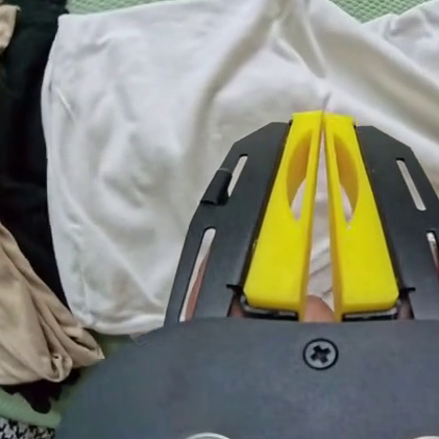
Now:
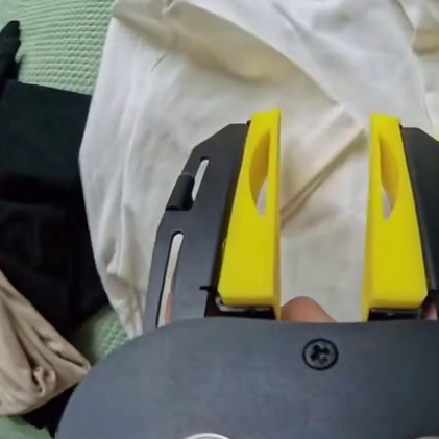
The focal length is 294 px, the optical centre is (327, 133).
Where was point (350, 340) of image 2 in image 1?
on the gripper
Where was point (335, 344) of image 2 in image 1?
on the gripper
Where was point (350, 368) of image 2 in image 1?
on the gripper
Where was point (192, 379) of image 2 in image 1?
on the gripper
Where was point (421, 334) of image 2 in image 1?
on the gripper
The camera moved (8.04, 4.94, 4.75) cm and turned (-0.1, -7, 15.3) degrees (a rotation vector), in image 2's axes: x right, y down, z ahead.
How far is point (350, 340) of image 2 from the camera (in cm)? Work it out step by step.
Same point in image 1: it moves with the camera, so can't triangulate
Depth by eye ≈ 4.9 cm
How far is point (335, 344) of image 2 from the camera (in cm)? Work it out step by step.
Same point in image 1: it moves with the camera, so can't triangulate
Depth by eye ≈ 4.9 cm
